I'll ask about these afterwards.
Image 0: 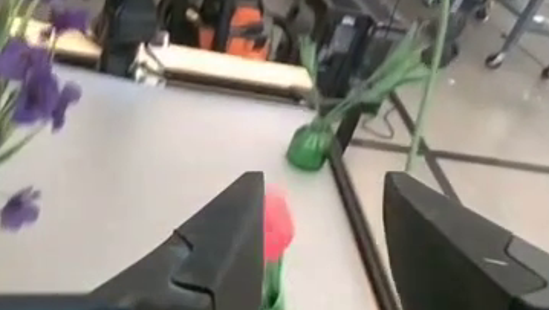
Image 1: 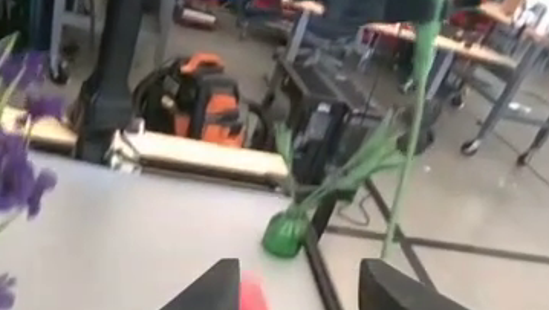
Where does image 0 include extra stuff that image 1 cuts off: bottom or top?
bottom
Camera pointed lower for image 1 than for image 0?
no
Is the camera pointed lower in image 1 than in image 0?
no
